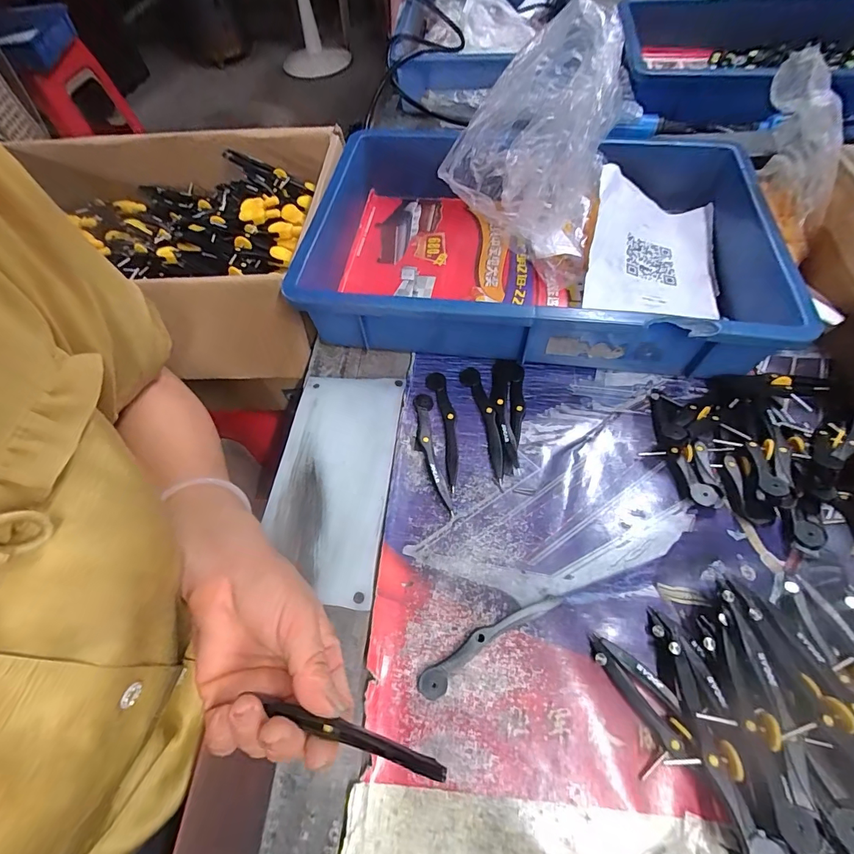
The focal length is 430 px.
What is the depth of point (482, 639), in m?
0.29
